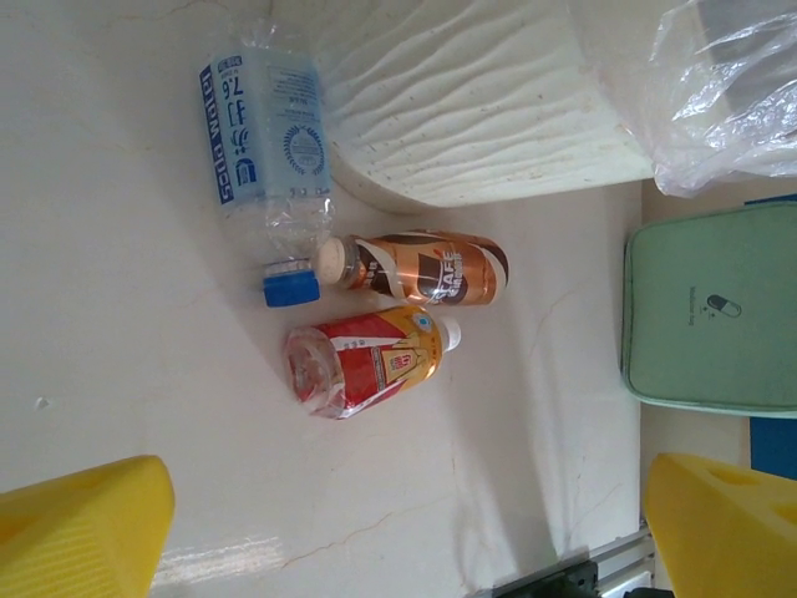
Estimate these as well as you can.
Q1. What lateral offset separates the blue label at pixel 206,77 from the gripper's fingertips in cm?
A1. Around 11.2cm to the left.

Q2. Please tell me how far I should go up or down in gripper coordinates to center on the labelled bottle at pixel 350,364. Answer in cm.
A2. Go 8.8cm down.

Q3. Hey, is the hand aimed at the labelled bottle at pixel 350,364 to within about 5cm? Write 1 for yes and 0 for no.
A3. 0

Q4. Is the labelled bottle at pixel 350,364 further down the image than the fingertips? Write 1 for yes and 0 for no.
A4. 0.

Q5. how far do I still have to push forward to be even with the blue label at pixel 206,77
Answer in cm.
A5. Close to 22.9cm.

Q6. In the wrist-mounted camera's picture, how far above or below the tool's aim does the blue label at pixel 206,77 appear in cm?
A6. Estimate: 6.5cm up.

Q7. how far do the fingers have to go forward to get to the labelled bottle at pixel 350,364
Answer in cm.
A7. Close to 17.3cm.

